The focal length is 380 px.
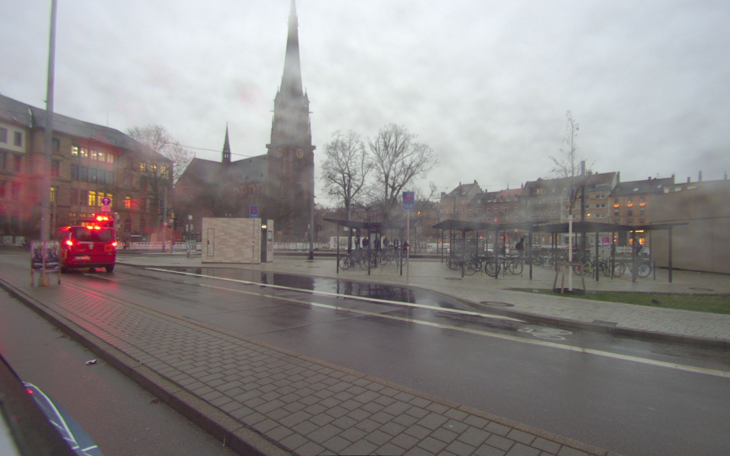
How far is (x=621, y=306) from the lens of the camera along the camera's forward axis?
357 inches

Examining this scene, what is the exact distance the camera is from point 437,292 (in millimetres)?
11259

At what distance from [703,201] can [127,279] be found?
28.4m

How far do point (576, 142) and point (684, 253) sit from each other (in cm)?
1568

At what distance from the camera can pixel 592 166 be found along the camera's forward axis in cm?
1246

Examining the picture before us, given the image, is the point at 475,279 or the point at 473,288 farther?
the point at 475,279

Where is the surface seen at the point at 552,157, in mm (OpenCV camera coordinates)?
(6520, -2291, 12823)

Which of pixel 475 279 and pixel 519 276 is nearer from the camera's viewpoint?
pixel 475 279

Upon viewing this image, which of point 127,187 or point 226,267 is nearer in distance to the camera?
point 226,267

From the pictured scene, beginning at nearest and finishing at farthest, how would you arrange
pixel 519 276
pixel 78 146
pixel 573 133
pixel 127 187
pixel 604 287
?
pixel 573 133 → pixel 604 287 → pixel 519 276 → pixel 127 187 → pixel 78 146

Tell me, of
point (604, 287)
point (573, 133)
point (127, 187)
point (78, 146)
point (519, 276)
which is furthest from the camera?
point (78, 146)

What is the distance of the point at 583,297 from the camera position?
1110 centimetres

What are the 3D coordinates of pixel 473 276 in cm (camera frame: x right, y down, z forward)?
(544, 230, 1799)

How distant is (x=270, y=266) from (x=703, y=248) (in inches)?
960

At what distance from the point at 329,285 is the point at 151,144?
203 ft

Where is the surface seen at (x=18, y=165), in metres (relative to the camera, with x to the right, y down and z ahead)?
(-59.68, -10.50, 66.32)

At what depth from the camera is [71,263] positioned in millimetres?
15835

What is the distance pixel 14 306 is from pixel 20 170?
243 ft

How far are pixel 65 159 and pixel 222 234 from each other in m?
63.9

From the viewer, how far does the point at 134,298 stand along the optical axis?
924cm

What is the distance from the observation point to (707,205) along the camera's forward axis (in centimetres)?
2044

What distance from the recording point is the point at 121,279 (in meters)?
14.4

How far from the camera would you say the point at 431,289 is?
38.9ft
